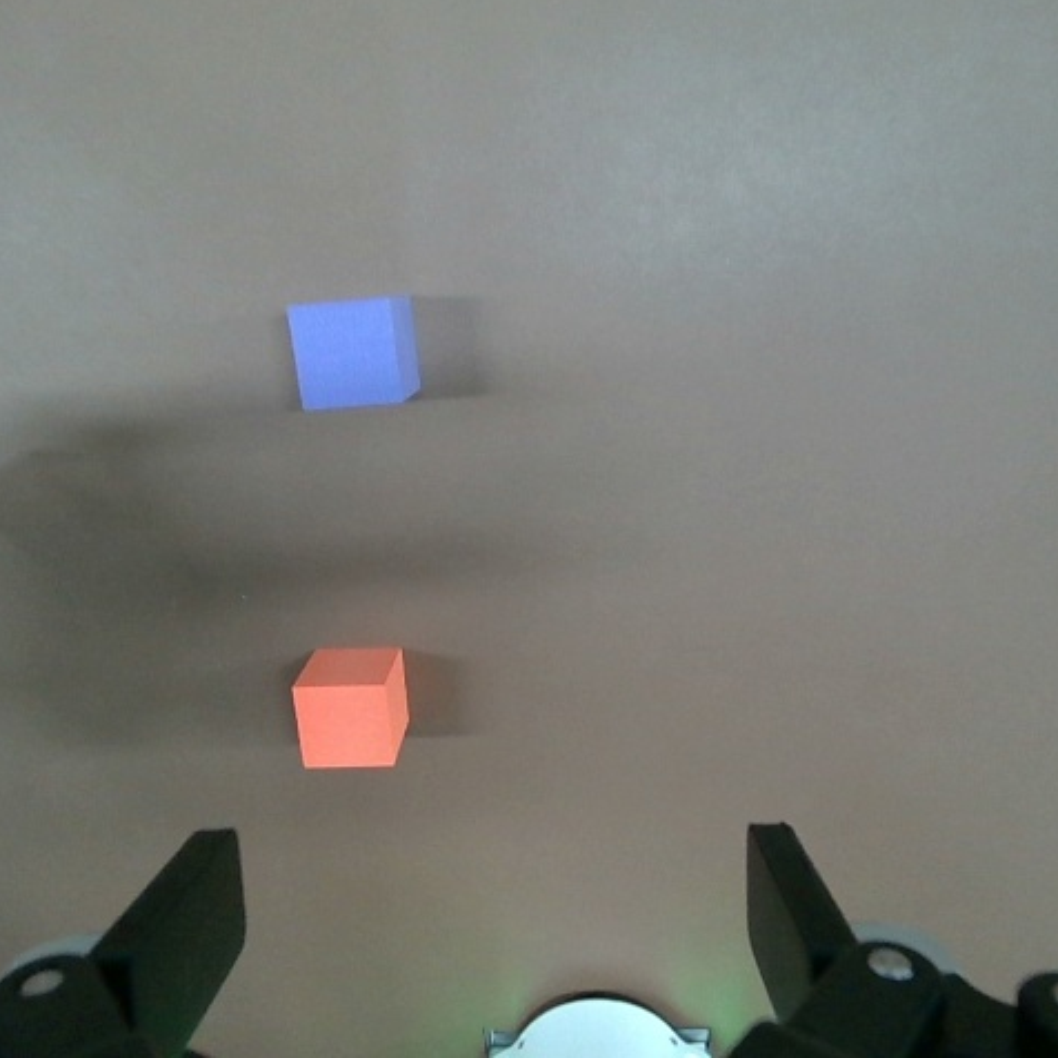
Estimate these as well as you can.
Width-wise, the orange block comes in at 0.07 metres.
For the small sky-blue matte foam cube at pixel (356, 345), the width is 0.07 metres.
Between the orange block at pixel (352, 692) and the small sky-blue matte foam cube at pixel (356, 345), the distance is 0.22 metres.
